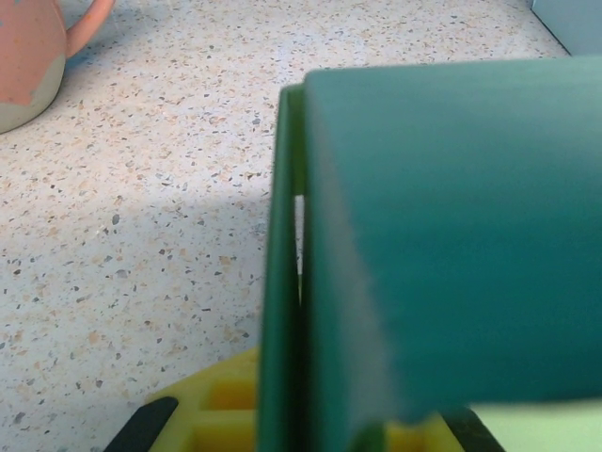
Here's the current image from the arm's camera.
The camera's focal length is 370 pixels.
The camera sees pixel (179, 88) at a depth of 0.214 meters.
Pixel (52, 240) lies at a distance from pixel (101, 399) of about 0.074 meters.
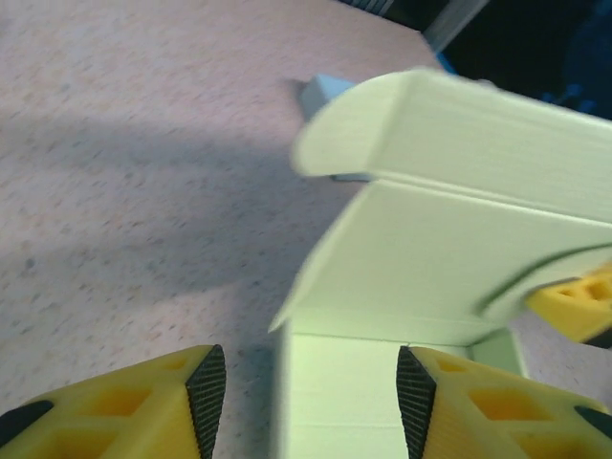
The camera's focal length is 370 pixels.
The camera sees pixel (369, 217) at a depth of 0.151 meters.
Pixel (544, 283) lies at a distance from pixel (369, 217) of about 0.113 meters.
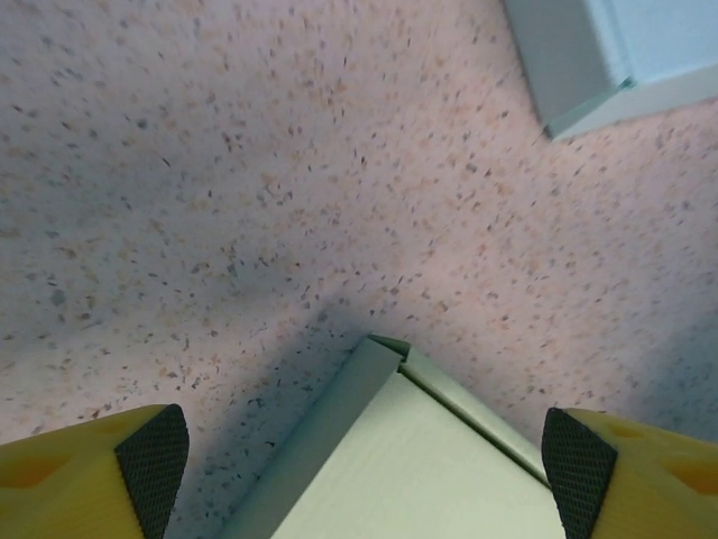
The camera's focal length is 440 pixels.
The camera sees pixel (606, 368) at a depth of 0.189 meters.
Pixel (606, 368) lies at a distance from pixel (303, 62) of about 0.178 meters.
